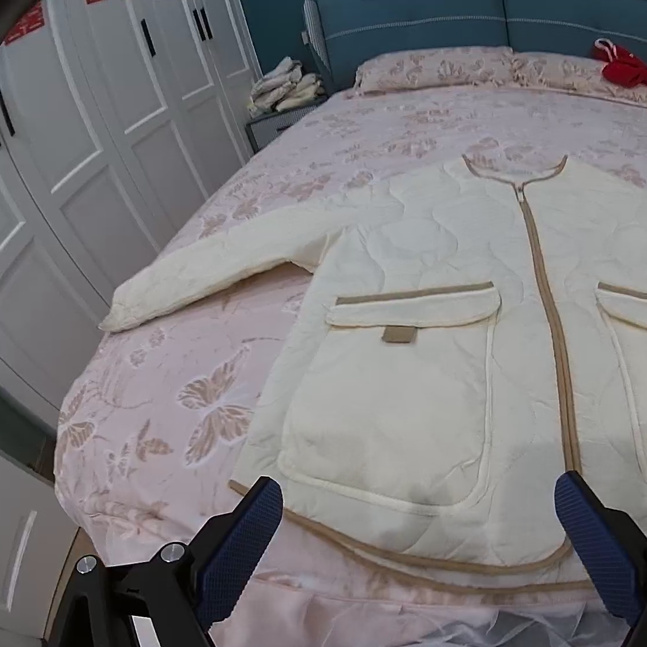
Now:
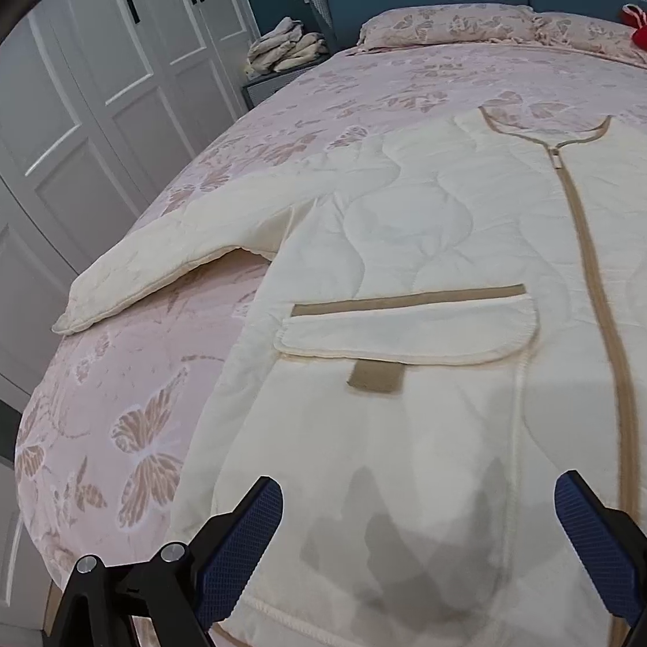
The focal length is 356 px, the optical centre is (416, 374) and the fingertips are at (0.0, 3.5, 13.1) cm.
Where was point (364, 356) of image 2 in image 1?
[390, 324]
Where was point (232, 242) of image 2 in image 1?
[285, 256]
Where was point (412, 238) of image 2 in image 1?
[416, 255]
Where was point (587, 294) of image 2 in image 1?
[536, 285]
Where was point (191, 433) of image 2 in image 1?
[262, 382]
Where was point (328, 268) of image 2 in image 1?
[359, 274]
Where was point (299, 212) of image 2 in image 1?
[332, 237]
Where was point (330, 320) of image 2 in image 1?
[364, 307]
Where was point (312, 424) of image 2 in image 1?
[360, 363]
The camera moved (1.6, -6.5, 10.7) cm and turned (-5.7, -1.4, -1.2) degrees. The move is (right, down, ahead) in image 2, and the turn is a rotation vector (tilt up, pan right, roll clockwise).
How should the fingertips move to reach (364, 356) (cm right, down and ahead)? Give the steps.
Same point in image 1: (390, 324)
Lens distortion: small
Corrected for the turn = (390, 324) rotated by (5.7, 1.4, 1.2) degrees = (400, 287)
Parallax in y = 287 - 356 = -69 px
Pixels from centre = 287 - 374 = -87 px
Depth = (focal length × move down - pixels from centre × move ahead) / parallax = (356 × (-6.5) - (-87) × 10.7) / (-69) = (-2314 - (-930.9)) / (-69) = -1383.1 / (-69) = 20.0 cm
Right of the camera = (x - centre x) × depth / focal length = (364 - 416) × 20.0 / 356 = -2.9 cm
Down from the camera = (y - centre y) × depth / focal length = (356 - 374) × 20.0 / 356 = -1.0 cm
From the fingertips = (right, down, depth) - fingertips = (-2.9, -1.0, 20.0) - (0.0, 3.5, 13.1) = (-2.9, -4.5, 6.9) cm
Is that point where the fingertips would close? no
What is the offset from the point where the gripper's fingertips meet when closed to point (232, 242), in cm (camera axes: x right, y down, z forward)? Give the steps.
Same point in image 1: (285, 256)
Lens distortion: too large to triangulate
Depth ≈ 26.8 cm
Right of the camera ≈ -16.2 cm
Down from the camera ≈ -11.7 cm
From the fingertips = (right, down, depth) - fingertips = (-16.2, -11.7, 26.8) - (0.0, 3.5, 13.1) = (-16.2, -15.2, 13.7) cm
Is that point where the fingertips would close? no
